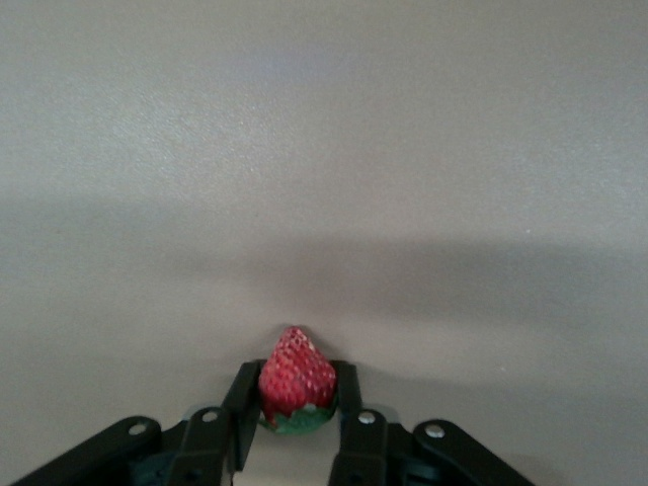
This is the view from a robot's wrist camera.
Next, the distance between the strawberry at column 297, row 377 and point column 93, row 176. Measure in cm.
11.2
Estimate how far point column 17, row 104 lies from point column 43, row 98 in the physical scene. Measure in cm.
1.1
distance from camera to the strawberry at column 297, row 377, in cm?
13.7
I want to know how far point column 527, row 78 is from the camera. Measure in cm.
14.5
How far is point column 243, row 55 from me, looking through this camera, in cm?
14.8
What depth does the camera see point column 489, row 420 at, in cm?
15.8
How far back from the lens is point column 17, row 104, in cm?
15.3
